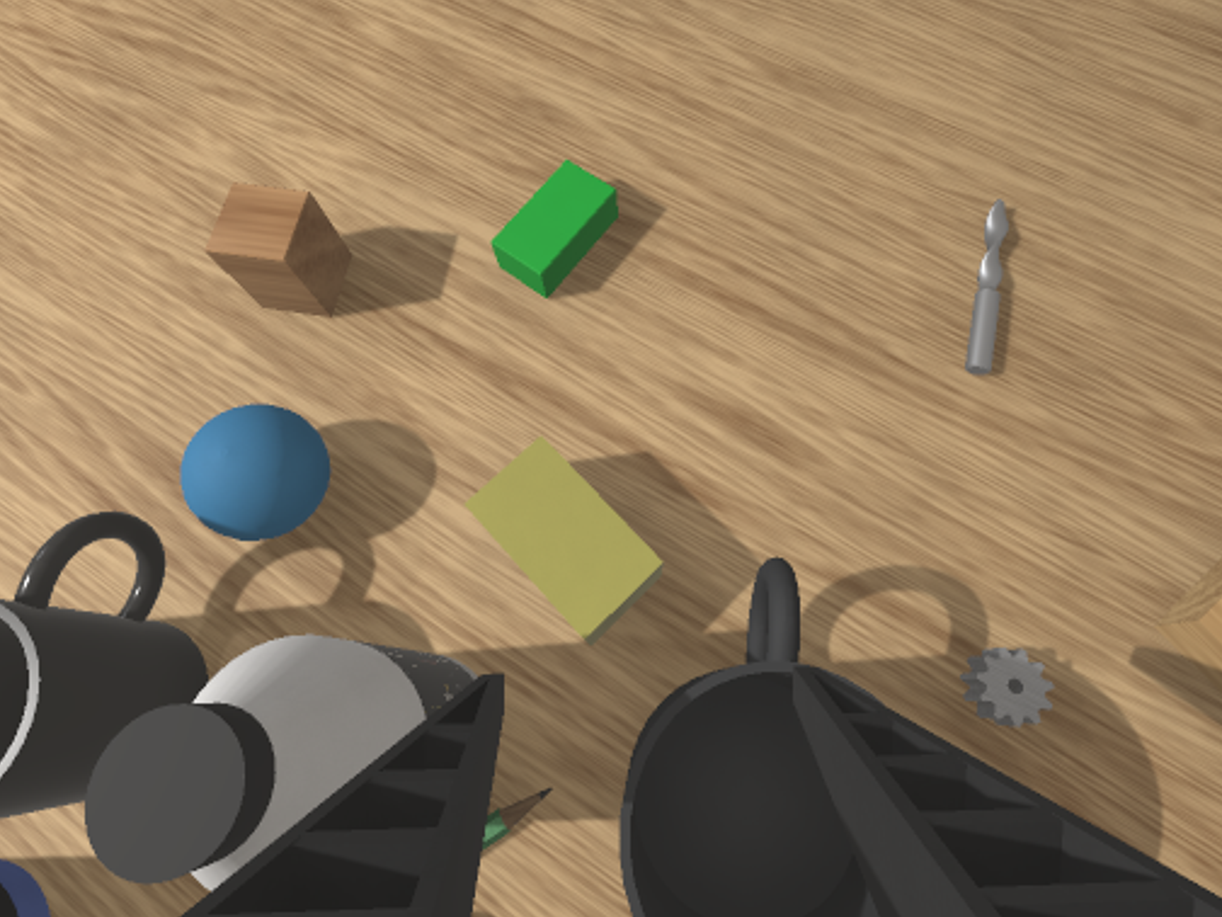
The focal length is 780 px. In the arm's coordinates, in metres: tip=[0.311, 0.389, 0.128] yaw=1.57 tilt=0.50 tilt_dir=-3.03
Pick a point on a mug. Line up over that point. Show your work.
Mug: pixel (743, 813)
Where the gripper would land: (646, 687)
Gap right in the picture ≈ 0.035 m
Gap up in the picture ≈ -0.046 m
Picture right, in the arm's axes = (cos(yaw), sin(yaw)) = (cos(1.57), sin(1.57)) = (0.001, 1.000)
Picture up, in the arm's axes = (-sin(yaw), cos(yaw)) = (-1.000, 0.001)
Move = gap right × picture right + gap up × picture up = 0.035 × (0.001, 1.000) + (-0.046) × (-1.000, 0.001) = (0.046, 0.035) m
New position = tip + move = (0.311, 0.389) + (0.046, 0.035) = (0.357, 0.424) m
Length of the move = √(0.046² + 0.035²) = 0.058 m
Lined up before the move (within 0.02 m)? 0.058 ≥ 0.02, so no
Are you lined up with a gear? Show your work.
Gear: pixel (1007, 687)
Where the gripper would land: (646, 687)
Gap right in the picture ≈ 0.138 m
Gap up in the picture ≈ -0.004 m
Picture right, in the arm's axes = (cos(yaw), sin(yaw)) = (cos(1.57), sin(1.57)) = (0.001, 1.000)
Picture up, in the arm's axes = (-sin(yaw), cos(yaw)) = (-1.000, 0.001)
Move = gap right × picture right + gap up × picture up = 0.138 × (0.001, 1.000) + (-0.004) × (-1.000, 0.001) = (0.004, 0.138) m
New position = tip + move = (0.311, 0.389) + (0.004, 0.138) = (0.315, 0.527) m
Length of the move = √(0.004² + 0.138²) = 0.138 m
Lined up (within 0.02 m)? 0.138 ≥ 0.02, so no
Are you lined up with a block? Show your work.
Block: pixel (566, 539)
Where the gripper would land: (646, 687)
Gap right in the picture ≈ -0.028 m
Gap up in the picture ≈ 0.053 m
Picture right, in the arm's axes = (cos(yaw), sin(yaw)) = (cos(1.57), sin(1.57)) = (0.001, 1.000)
Picture up, in the arm's axes = (-sin(yaw), cos(yaw)) = (-1.000, 0.001)
Move = gap right × picture right + gap up × picture up = -0.028 × (0.001, 1.000) + 0.053 × (-1.000, 0.001) = (-0.053, -0.028) m
New position = tip + move = (0.311, 0.389) + (-0.053, -0.028) = (0.258, 0.361) m
Length of the move = √((-0.053)² + (-0.028)²) = 0.060 m
Lined up (within 0.02 m)? 0.060 ≥ 0.02, so no
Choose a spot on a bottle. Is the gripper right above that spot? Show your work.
Bottle: pixel (241, 770)
Where the gripper would land: (646, 687)
Gap right in the picture ≈ -0.077 m
Gap up in the picture ≈ -0.013 m
Picture right, in the arm's axes = (cos(yaw), sin(yaw)) = (cos(1.57), sin(1.57)) = (0.001, 1.000)
Picture up, in the arm's axes = (-sin(yaw), cos(yaw)) = (-1.000, 0.001)
Move = gap right × picture right + gap up × picture up = -0.077 × (0.001, 1.000) + (-0.013) × (-1.000, 0.001) = (0.013, -0.077) m
New position = tip + move = (0.311, 0.389) + (0.013, -0.077) = (0.324, 0.312) m
Length of the move = √(0.013² + (-0.077)²) = 0.078 m
Lined up (within 0.02 m)? 0.078 ≥ 0.02, so no
